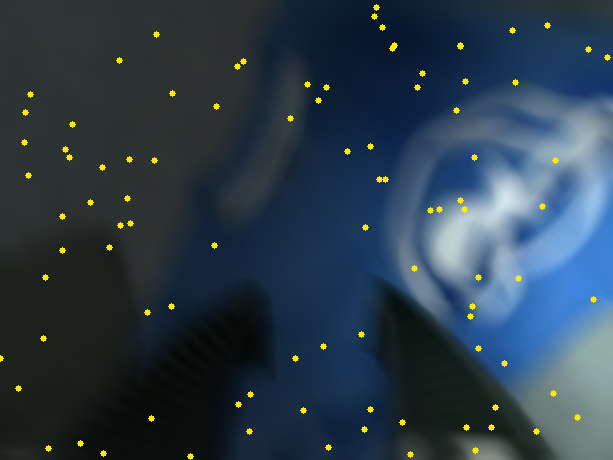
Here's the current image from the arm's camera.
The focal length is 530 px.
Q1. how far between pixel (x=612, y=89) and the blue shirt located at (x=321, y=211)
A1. Approximately 121 mm.

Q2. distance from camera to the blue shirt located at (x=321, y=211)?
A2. Approximately 226 mm.

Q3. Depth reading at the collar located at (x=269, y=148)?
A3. Approximately 221 mm.

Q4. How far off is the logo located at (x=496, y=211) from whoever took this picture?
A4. Approximately 216 mm.

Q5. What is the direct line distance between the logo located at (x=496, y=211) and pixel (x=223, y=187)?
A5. Approximately 113 mm.

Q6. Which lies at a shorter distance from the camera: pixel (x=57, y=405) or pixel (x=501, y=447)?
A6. Pixel (x=501, y=447).

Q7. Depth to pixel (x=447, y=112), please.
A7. Approximately 217 mm.

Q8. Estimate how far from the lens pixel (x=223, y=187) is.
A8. Approximately 228 mm.

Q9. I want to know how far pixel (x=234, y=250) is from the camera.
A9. Approximately 230 mm.

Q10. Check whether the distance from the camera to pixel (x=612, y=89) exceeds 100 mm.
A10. Yep.

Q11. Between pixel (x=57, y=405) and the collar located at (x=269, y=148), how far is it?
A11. Approximately 157 mm.

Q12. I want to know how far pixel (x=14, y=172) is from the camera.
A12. Approximately 235 mm.

